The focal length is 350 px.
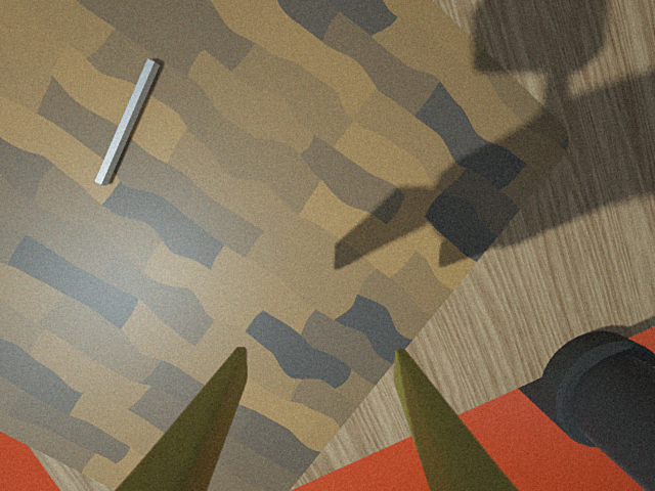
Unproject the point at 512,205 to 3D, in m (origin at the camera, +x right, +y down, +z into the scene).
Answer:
(0.133, -0.029, 0.254)

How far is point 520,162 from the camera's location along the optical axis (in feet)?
0.82

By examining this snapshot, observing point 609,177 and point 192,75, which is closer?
point 192,75

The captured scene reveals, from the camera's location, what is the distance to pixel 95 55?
0.705ft

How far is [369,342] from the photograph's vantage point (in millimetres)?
264

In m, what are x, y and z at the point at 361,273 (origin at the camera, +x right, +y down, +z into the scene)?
(0.025, 0.020, 0.254)

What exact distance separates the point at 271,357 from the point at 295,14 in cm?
23.0

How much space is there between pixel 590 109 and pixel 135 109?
0.993ft

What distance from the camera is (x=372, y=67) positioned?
9.02 inches

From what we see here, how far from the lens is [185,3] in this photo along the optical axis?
21.4 centimetres

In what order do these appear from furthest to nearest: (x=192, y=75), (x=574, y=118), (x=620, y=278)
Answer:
(x=620, y=278) > (x=574, y=118) > (x=192, y=75)

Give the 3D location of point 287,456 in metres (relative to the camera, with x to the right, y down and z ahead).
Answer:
(-0.032, 0.165, 0.276)

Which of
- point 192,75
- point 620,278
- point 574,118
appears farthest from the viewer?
point 620,278

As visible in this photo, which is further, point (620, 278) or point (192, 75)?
point (620, 278)

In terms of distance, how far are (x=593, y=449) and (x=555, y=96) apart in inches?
66.58

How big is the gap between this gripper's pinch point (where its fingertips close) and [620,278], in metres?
0.26

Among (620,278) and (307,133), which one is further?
(620,278)

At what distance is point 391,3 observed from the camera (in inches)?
8.79

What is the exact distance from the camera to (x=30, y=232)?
9.07 inches

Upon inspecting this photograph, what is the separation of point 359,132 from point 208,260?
0.13m

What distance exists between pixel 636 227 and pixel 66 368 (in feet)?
1.41

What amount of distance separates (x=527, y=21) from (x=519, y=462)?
1.61m

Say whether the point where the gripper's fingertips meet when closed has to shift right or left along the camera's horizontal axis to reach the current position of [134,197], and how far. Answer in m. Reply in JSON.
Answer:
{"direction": "left", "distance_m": 0.123}

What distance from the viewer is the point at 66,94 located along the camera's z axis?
8.56 inches

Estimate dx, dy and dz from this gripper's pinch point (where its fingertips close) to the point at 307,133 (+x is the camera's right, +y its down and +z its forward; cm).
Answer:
(-1.0, -12.7, 7.4)

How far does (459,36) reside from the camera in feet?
0.76
